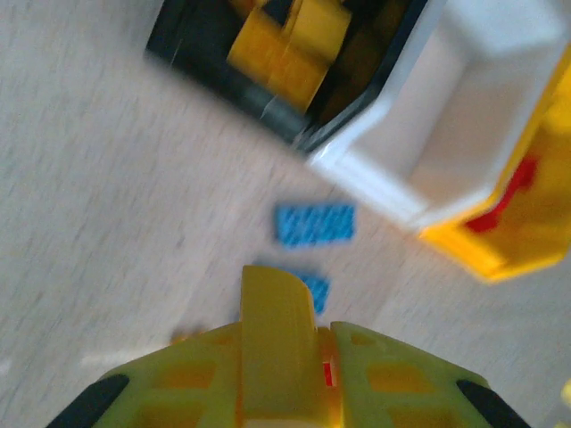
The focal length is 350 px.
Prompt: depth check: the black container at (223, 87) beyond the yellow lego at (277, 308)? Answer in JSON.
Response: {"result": true}

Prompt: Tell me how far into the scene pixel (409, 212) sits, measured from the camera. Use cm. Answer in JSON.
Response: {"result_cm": 27.7}

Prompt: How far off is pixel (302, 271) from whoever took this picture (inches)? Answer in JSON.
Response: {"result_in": 11.5}

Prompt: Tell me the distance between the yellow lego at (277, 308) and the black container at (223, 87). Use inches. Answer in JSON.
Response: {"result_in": 6.4}

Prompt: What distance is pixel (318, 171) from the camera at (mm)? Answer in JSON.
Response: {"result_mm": 283}

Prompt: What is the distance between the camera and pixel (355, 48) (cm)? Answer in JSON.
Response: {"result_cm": 23.4}

